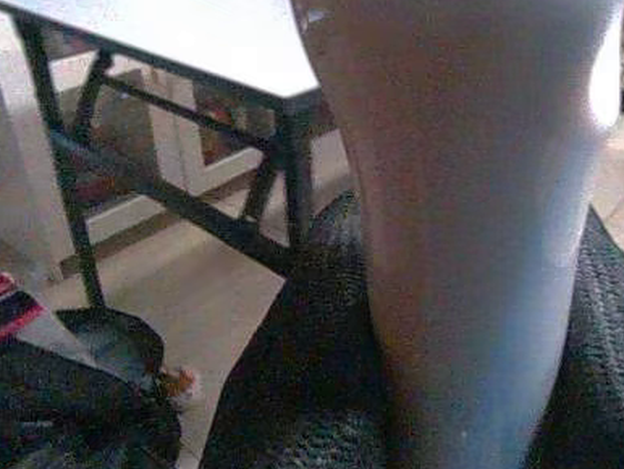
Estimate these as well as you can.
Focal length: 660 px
[request] In this photo, does the spot at (611, 314) lie less than 0.1 m from the point the shot was taken from? Answer yes or no.
[reply] Yes
[request] How far is the spot at (366, 350) from me, looking through this camera, in m? Tell me briefly.
[reply] 0.065 m from the camera.
[request] How far away from the viewer does the spot at (188, 395) sit, in m? Tell me briefly.
[reply] 1.093 m, roughly.
[request] Quick sanity check: the spot at (337, 361) more than 0.03 m out from the camera? Answer yes or no.
[reply] Yes
[request] Compute the depth of the spot at (548, 371) in camera coordinates. In m, please. Tell me briefly.
[reply] Its depth is about 0.061 m.
[request] How far away from the viewer does the spot at (28, 317) sit, in m? Tell me briefly.
[reply] Estimated at 0.868 m.
[request] Estimate the distance between the camera and the spot at (440, 460). In m, please. Tell me briefly.
[reply] 0.066 m, roughly.
